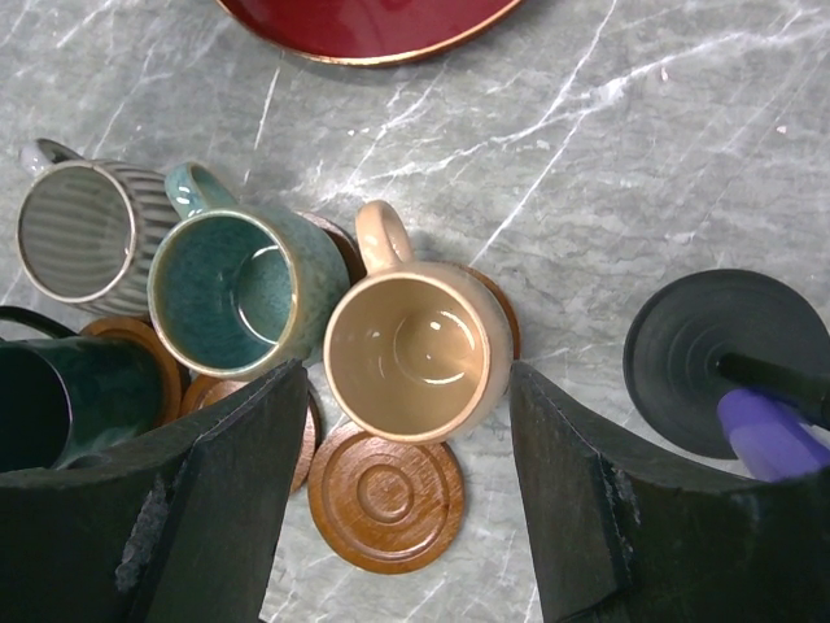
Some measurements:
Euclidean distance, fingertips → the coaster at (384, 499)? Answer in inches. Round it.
Roughly 9 inches.
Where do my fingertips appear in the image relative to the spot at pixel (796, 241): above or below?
The fingertips appear below the spot at pixel (796, 241) in the image.
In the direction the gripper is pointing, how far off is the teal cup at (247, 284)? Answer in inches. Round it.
I'd say 6 inches.
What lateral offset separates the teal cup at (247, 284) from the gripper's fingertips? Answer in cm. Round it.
Close to 12 centimeters left.
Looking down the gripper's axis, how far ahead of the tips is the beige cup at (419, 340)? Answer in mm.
Roughly 121 millimeters.
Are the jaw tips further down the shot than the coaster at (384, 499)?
No.
